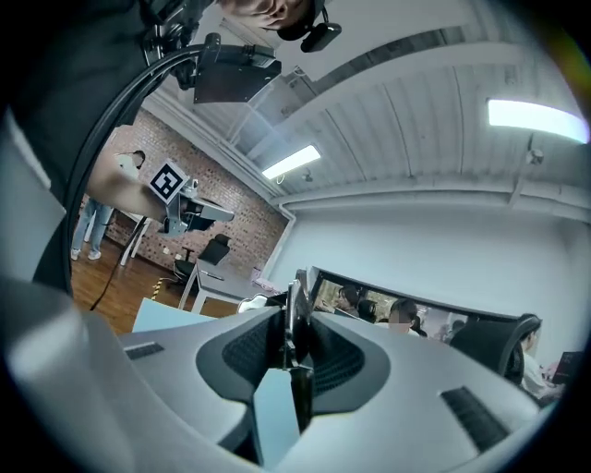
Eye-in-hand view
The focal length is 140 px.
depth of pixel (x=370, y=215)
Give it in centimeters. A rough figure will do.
212 centimeters.

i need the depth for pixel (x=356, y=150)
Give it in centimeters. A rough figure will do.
160 centimeters.

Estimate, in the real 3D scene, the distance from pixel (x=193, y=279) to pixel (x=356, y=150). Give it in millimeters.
2507 millimeters.

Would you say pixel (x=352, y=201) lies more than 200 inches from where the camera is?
No.

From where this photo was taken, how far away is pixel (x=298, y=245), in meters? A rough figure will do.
2.88 meters.

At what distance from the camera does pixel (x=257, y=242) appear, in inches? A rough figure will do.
119 inches.

